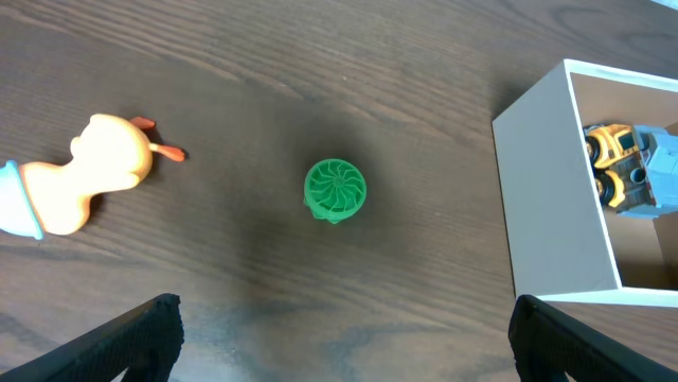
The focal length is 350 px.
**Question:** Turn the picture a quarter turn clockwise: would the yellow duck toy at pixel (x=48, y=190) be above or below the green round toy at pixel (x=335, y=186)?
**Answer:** above

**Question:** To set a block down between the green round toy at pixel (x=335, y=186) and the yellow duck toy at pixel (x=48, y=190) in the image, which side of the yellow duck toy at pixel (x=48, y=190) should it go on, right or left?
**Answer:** right

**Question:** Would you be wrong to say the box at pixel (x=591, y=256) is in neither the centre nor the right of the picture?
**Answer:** yes

